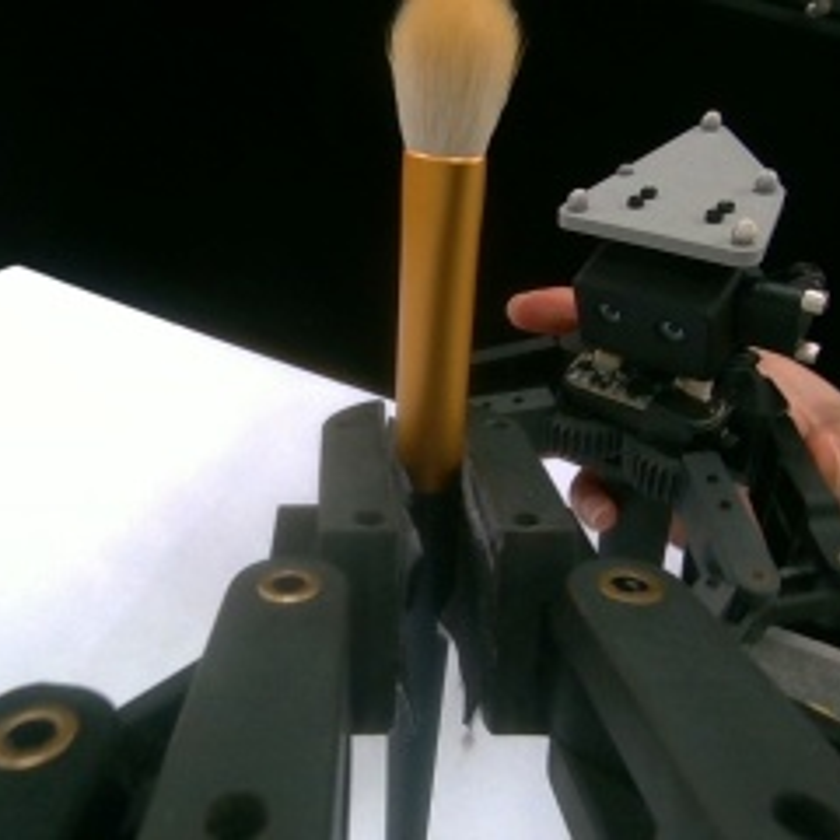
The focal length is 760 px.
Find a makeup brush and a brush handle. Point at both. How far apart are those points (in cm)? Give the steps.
Makeup brush: at (453, 40), depth: about 7.4 cm
Brush handle: at (442, 183), depth: about 8.0 cm
Gap in the image plane: about 1.2 cm
Depth gap = 8.0 - 7.4 = 0.6 cm
Total distance = sqrt(gap in the image plane^2 + depth gap^2) = sqrt(1.2^2 + 0.6^2) = 1.3 cm
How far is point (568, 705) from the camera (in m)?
0.07
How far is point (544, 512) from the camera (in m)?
0.08
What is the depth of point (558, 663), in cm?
7.6
